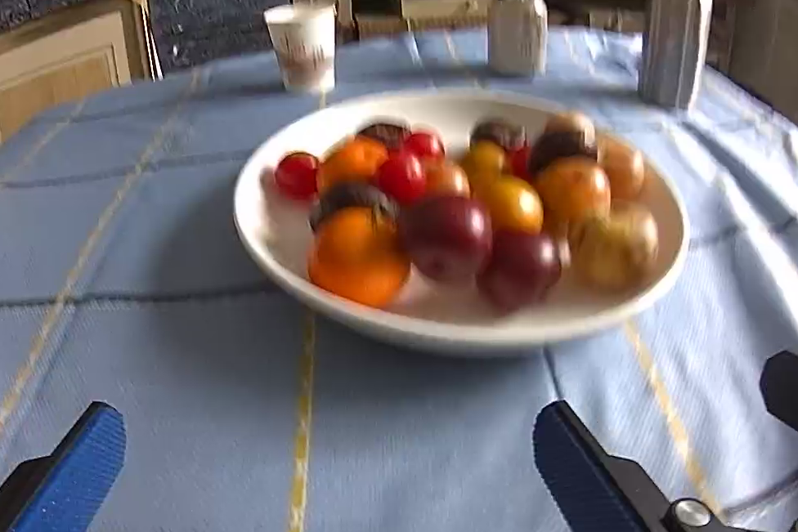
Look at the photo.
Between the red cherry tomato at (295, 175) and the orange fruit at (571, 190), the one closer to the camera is the orange fruit.
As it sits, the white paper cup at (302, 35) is 8 centimetres tall.
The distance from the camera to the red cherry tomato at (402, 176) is 24 centimetres.
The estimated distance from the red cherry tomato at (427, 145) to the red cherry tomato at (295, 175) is 8 centimetres.
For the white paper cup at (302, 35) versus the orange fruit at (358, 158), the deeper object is the white paper cup.
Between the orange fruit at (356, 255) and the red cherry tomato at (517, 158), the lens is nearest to the orange fruit.
